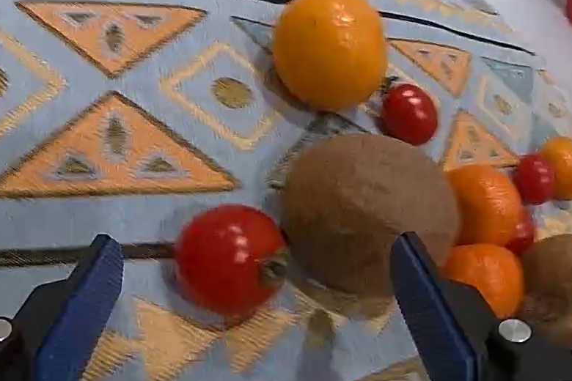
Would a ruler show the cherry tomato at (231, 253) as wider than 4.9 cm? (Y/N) N
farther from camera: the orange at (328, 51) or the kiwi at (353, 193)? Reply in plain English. The orange is the more distant one.
